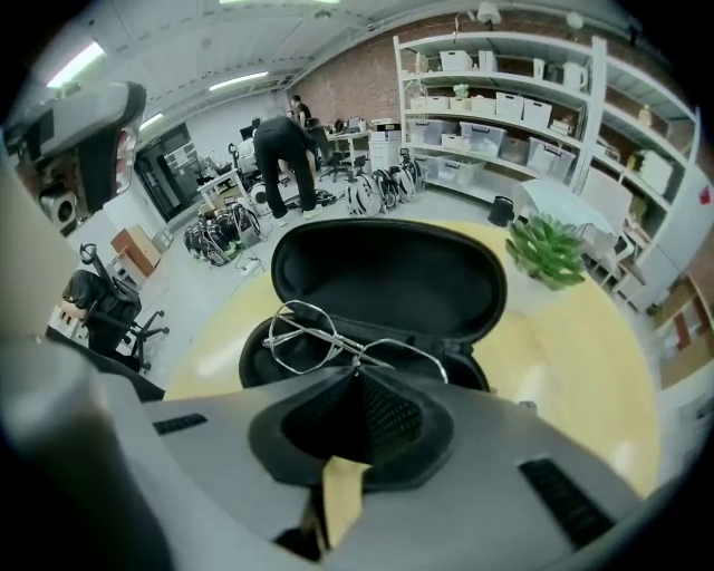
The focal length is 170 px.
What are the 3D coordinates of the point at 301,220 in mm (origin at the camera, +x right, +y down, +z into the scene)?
(-644, -739, 1883)

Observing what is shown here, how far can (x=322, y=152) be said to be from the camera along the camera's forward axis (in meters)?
2.310

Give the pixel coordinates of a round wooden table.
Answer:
(579, 346)

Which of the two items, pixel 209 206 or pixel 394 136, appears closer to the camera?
pixel 209 206

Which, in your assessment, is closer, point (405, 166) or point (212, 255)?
point (212, 255)

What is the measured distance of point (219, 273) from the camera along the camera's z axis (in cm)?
146.1

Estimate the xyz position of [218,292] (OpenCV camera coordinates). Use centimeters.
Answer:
(-126.0, 9.5, 128.8)

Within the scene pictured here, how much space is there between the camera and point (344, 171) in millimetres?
3008

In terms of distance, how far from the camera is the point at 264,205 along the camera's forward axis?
6.889 feet

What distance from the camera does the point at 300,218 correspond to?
1.916 m

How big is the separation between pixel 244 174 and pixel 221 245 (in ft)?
8.247

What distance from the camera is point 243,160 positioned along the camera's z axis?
257.7cm

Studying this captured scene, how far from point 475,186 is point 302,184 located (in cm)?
193.6

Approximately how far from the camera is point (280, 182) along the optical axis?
3.238m

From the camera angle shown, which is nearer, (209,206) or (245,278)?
(245,278)

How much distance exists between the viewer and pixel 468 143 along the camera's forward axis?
1.172 m

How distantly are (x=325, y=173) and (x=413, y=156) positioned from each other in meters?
1.980

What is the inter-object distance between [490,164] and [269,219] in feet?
9.642
